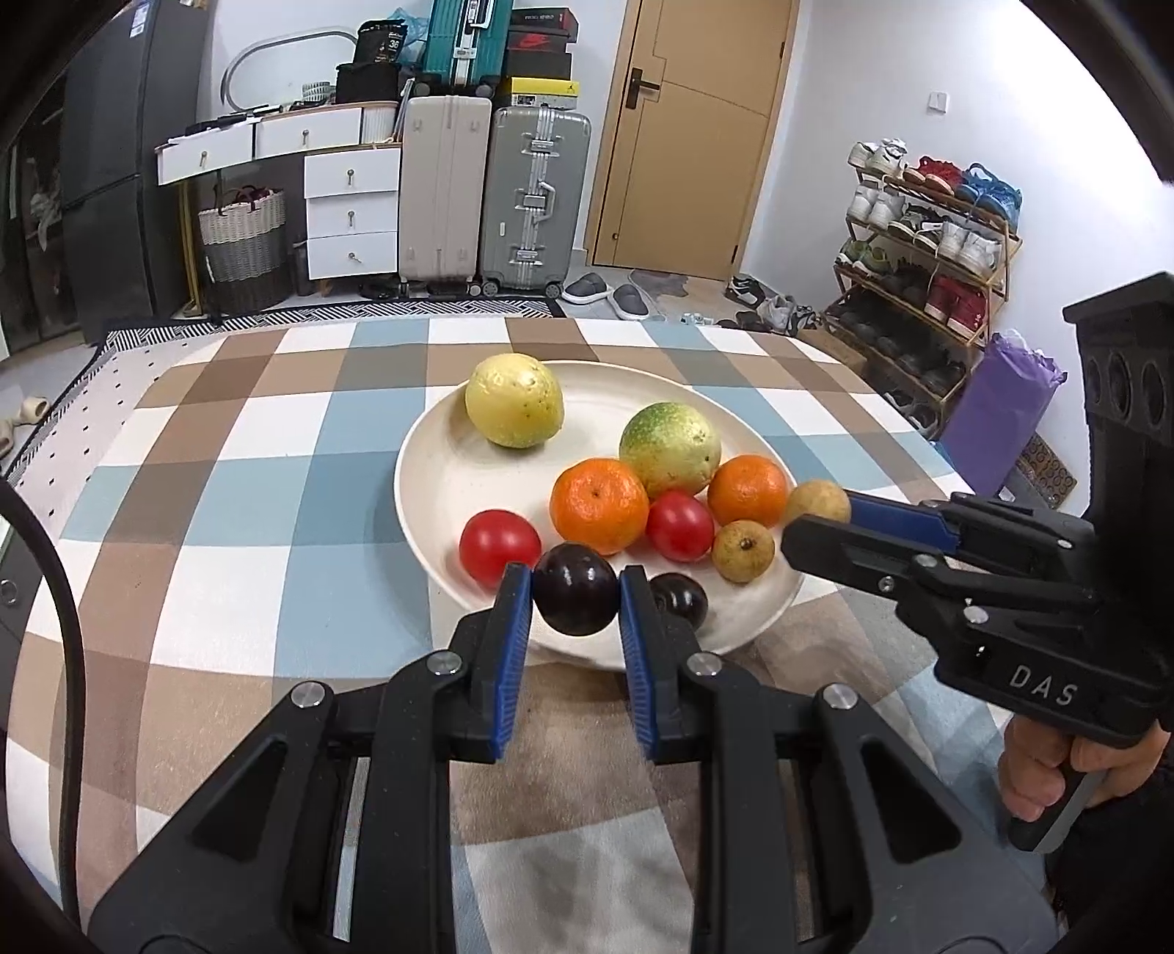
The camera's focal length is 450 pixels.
Edge to edge, how wide is the dark fruit at pixel (577,588)?

~0.022 m.

Is it the small tan fruit at pixel (743,544) or the dark fruit at pixel (577,588) that's closer to the camera?

The dark fruit.

Can you tell how far the red tomato at pixel (499,538) is from the camera?

~0.163 m.

